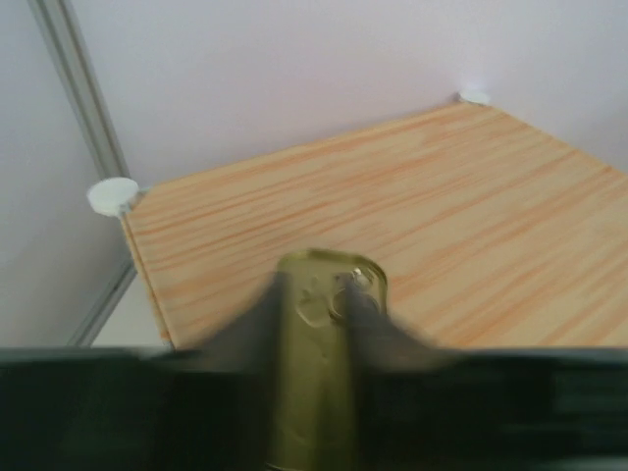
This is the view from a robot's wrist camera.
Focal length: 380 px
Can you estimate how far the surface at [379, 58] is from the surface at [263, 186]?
Approx. 10.0 inches.
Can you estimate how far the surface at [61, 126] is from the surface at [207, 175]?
Approx. 13.3 inches.
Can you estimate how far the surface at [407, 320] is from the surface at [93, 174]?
Approx. 22.0 inches.
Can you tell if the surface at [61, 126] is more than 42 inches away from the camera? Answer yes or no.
No.
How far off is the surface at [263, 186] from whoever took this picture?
Approx. 12.2 inches.
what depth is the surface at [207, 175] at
Approx. 12.4 inches.
